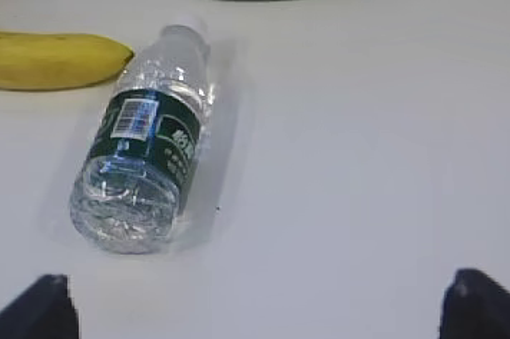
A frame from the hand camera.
<question>how far away is the bottle from the gripper's fingertips in x, y and z? use cm and camera axes x right, y down, z forward, measuring from the fingertips.</question>
<answer>(-6.9, -0.3, 26.6)</answer>
<question>from the fingertips to the banana, what's the x, y, z offset in cm? axes are x right, y down, z forward.</question>
<answer>(-18.4, -8.6, 39.1)</answer>
